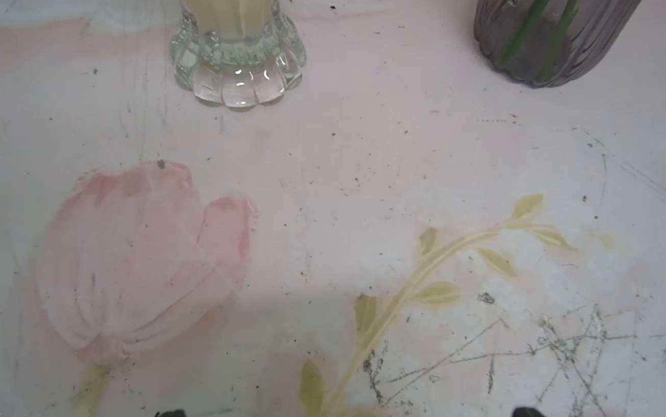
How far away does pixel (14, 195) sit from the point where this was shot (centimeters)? Close to 20.2 cm.
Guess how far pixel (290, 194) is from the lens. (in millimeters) Roughly 214 mm from the viewpoint.
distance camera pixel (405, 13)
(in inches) The depth is 11.7 in.
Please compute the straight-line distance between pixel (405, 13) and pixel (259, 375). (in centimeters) ~28.1 cm
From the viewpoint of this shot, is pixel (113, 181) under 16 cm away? No
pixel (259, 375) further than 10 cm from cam Yes
